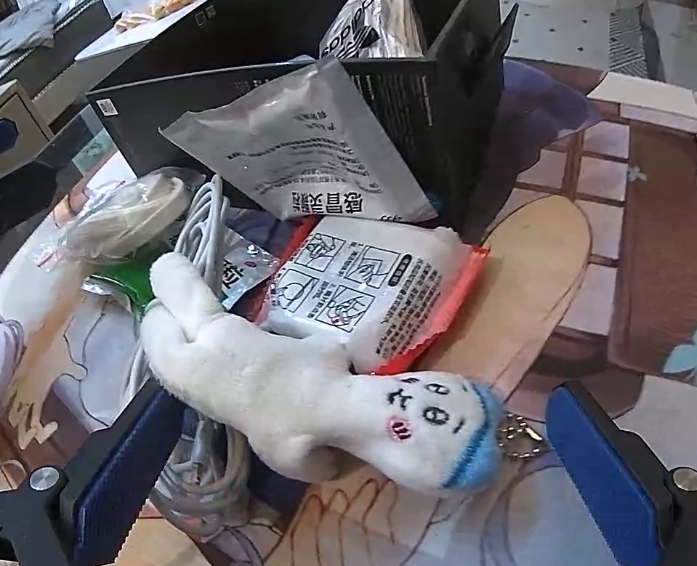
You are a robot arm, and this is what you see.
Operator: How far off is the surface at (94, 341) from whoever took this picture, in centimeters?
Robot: 18.0 centimeters
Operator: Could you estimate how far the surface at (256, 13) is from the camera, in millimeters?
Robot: 233 millimeters
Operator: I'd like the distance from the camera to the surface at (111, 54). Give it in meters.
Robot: 0.961 meters
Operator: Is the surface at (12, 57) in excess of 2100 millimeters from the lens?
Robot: No
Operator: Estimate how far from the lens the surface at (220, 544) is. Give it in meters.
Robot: 0.116 meters
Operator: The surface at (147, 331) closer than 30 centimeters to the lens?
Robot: Yes
